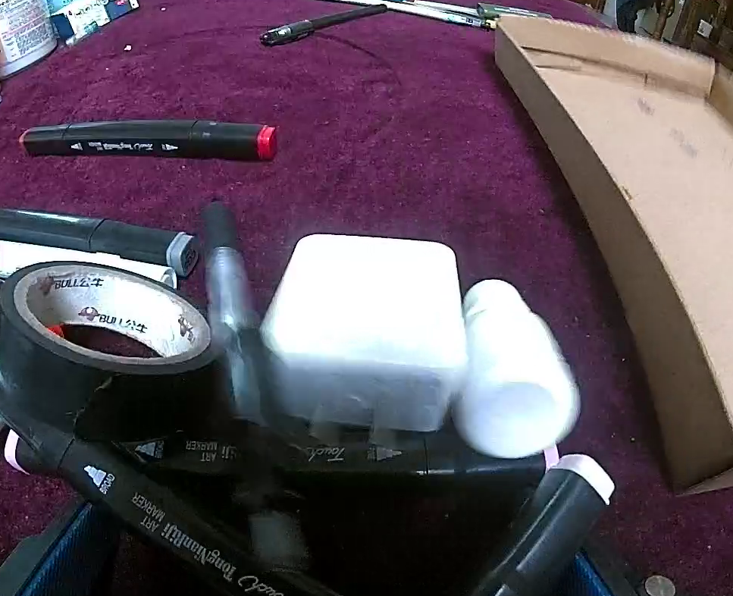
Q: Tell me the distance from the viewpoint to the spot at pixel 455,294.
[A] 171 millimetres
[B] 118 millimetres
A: B
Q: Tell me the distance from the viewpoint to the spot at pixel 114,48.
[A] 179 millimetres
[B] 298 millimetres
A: B
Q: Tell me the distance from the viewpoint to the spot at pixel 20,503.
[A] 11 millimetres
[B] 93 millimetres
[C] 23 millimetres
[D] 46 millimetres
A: B
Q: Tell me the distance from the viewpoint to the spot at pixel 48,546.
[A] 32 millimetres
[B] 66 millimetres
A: B
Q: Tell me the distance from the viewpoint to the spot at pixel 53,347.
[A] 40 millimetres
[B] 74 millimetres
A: B
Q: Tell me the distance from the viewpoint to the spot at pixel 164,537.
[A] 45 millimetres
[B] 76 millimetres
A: B
